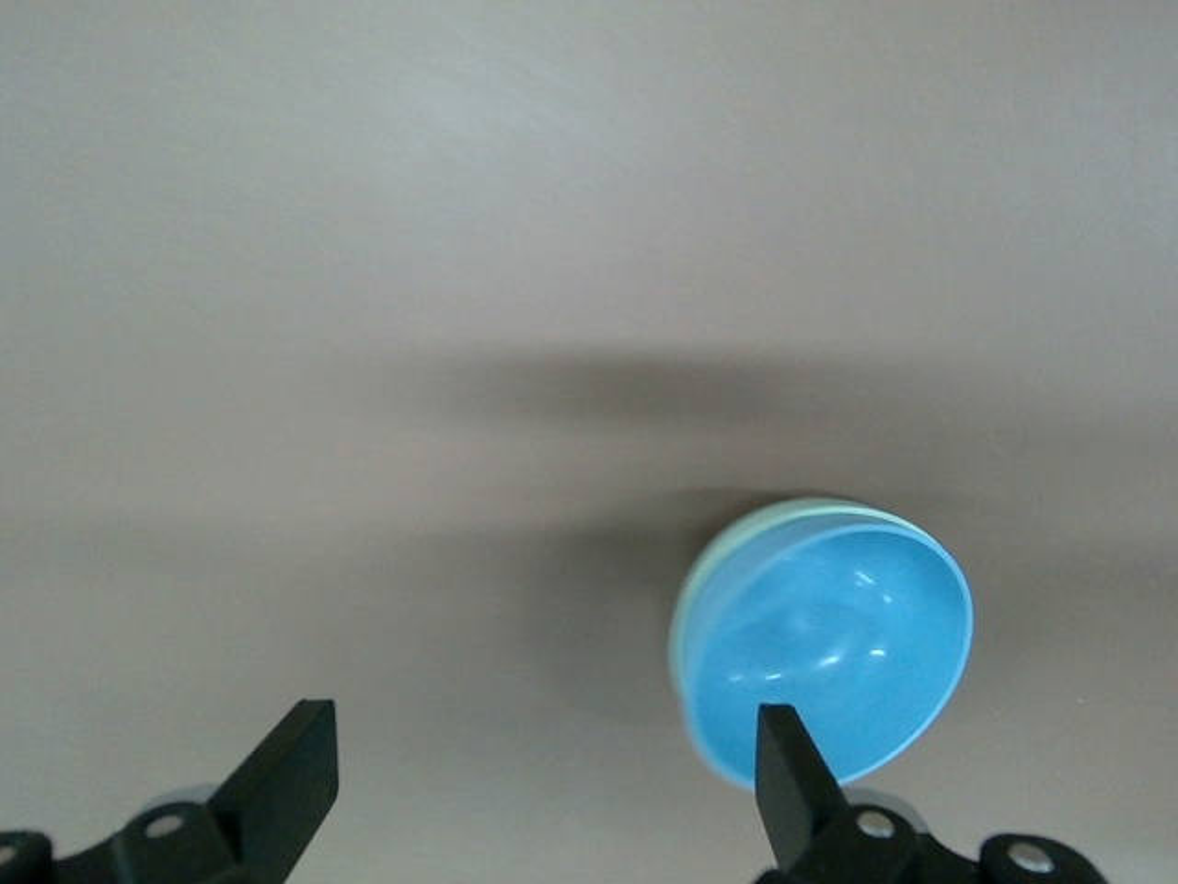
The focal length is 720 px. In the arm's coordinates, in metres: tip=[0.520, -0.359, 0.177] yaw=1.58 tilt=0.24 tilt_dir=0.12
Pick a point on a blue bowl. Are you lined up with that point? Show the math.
Blue bowl: pixel (840, 643)
Going straight down, the gripper lands at: (561, 456)
Gap right in the image ≈ 0.135 m
Gap up in the image ≈ -0.093 m
Image right, in the arm's axes = (cos(yaw), sin(yaw)) = (cos(1.58), sin(1.58)) = (-0.009, 1.000)
Image up, in the arm's axes = (-sin(yaw), cos(yaw)) = (-1.000, -0.009)
Move = gap right · image right + gap up · image up = 0.135 · (-0.009, 1.000) + (-0.093) · (-1.000, -0.009) = (0.092, 0.136) m
New position = tip + move = (0.520, -0.359) + (0.092, 0.136) = (0.612, -0.223) m
Distance to move = √(0.092² + 0.136²) = 0.164 m
Lined up (within 0.02 m)? 0.164 ≥ 0.02, so no
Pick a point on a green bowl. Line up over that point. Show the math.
Green bowl: pixel (707, 575)
Going straight down, the gripper lands at: (561, 456)
Gap right in the image ≈ 0.063 m
Gap up in the image ≈ -0.040 m
Image right, in the arm's axes = (cos(yaw), sin(yaw)) = (cos(1.58), sin(1.58)) = (-0.009, 1.000)
Image up, in the arm's axes = (-sin(yaw), cos(yaw)) = (-1.000, -0.009)
Move = gap right · image right + gap up · image up = 0.063 · (-0.009, 1.000) + (-0.040) · (-1.000, -0.009) = (0.039, 0.063) m
New position = tip + move = (0.520, -0.359) + (0.039, 0.063) = (0.559, -0.296) m
Distance to move = √(0.039² + 0.063²) = 0.074 m
Already lined up (within 0.02 m)? 0.074 ≥ 0.02, so no
